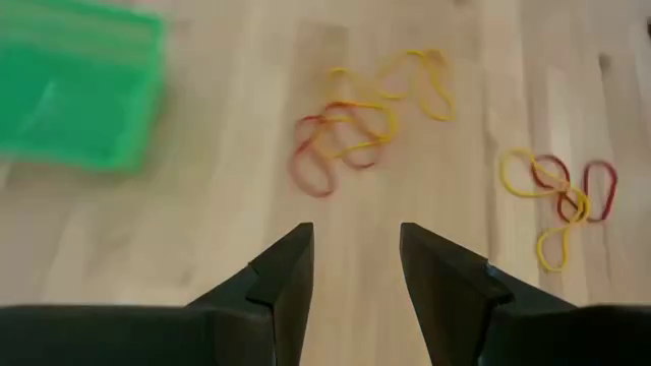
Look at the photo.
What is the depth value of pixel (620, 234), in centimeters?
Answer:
30.3 centimeters
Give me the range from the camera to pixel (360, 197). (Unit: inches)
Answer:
10.7 inches
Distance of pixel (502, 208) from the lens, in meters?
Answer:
0.291 meters
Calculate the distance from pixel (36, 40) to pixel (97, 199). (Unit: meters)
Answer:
0.129 meters
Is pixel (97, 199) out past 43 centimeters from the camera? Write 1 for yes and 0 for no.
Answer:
0
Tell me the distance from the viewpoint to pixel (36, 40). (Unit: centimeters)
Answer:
24.5 centimeters
